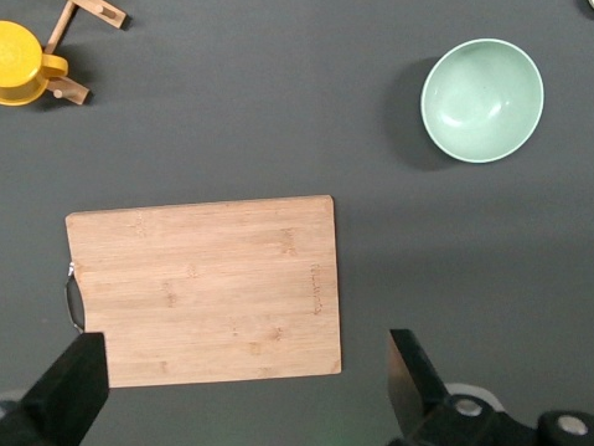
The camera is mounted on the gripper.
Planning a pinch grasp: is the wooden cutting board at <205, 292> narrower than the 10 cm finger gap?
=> No
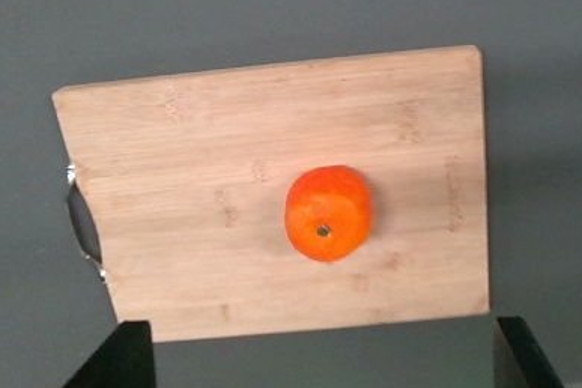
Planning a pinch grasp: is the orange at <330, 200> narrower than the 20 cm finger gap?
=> Yes
